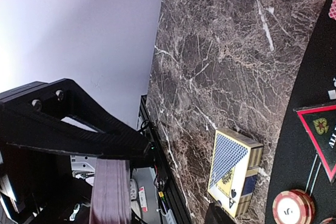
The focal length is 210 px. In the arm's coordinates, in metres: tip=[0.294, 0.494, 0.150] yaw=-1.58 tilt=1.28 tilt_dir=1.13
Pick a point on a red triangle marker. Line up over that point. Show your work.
Red triangle marker: at (328, 138)
Spot straight below the gripper: (308, 171)
Error right in the picture ≈ 0.021 m
Error up in the picture ≈ 0.032 m
Picture right, in the arm's axes = (cos(yaw), sin(yaw)) = (cos(-1.58), sin(-1.58)) = (-0.009, -1.000)
Picture up, in the arm's axes = (-sin(yaw), cos(yaw)) = (1.000, -0.009)
Move = error right × picture right + error up × picture up = 0.021 × (-0.009, -1.000) + 0.032 × (1.000, -0.009) = (0.032, -0.021) m
Goal = tip + move = (0.294, 0.494) + (0.032, -0.021) = (0.326, 0.473) m
Length of the move = √(0.032² + (-0.021)²) = 0.038 m
Lined up to begin with (within 0.02 m)? 0.038 ≥ 0.02, so no
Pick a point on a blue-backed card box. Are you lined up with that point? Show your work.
Blue-backed card box: at (234, 171)
Spot straight below the gripper: (308, 171)
Error right in the picture ≈ -0.084 m
Error up in the picture ≈ -0.019 m
Picture right, in the arm's axes = (cos(yaw), sin(yaw)) = (cos(-1.58), sin(-1.58)) = (-0.009, -1.000)
Picture up, in the arm's axes = (-sin(yaw), cos(yaw)) = (1.000, -0.009)
Move = error right × picture right + error up × picture up = -0.084 × (-0.009, -1.000) + (-0.019) × (1.000, -0.009) = (-0.018, 0.084) m
Goal = tip + move = (0.294, 0.494) + (-0.018, 0.084) = (0.276, 0.578) m
Length of the move = √((-0.018)² + 0.084²) = 0.086 m
Lined up (within 0.02 m)? 0.086 ≥ 0.02, so no
